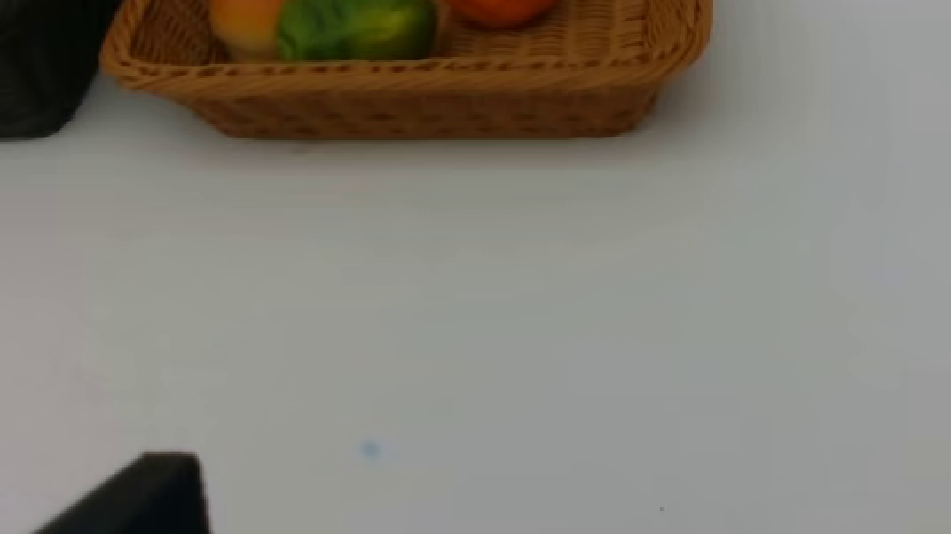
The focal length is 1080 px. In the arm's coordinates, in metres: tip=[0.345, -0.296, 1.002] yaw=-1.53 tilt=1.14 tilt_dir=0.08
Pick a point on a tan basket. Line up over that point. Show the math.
Tan basket: pixel (586, 71)
Where the gripper would land: below the picture
Offset right in the picture: about -0.002 m
Offset up in the picture: about 0.319 m
Picture right, in the arm's axes = (cos(yaw), sin(yaw)) = (cos(-1.53), sin(-1.53)) = (0.041, -0.999)
Picture up, in the arm's axes = (-sin(yaw), cos(yaw)) = (0.999, 0.041)
Move = offset right * picture right + offset up * picture up = -0.002 * (0.041, -0.999) + 0.319 * (0.999, 0.041) = (0.319, 0.015) m
New position = tip + move = (0.345, -0.296) + (0.319, 0.015) = (0.664, -0.281) m
Length of the move = sqrt(0.319^2 + 0.015^2) = 0.319 m
Lined up already (within 0.02 m)? 0.319 >= 0.02, so no
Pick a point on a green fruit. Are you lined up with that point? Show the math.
Green fruit: pixel (357, 13)
Where the gripper would land: below the picture
Offset right in the picture: about -0.111 m
Offset up in the picture: about 0.373 m
Picture right, in the arm's axes = (cos(yaw), sin(yaw)) = (cos(-1.53), sin(-1.53)) = (0.041, -0.999)
Picture up, in the arm's axes = (-sin(yaw), cos(yaw)) = (0.999, 0.041)
Move = offset right * picture right + offset up * picture up = -0.111 * (0.041, -0.999) + 0.373 * (0.999, 0.041) = (0.368, 0.126) m
New position = tip + move = (0.345, -0.296) + (0.368, 0.126) = (0.713, -0.170) m
Length of the move = sqrt(0.368^2 + 0.126^2) = 0.389 m
Lined up (within 0.02 m)? 0.389 >= 0.02, so no
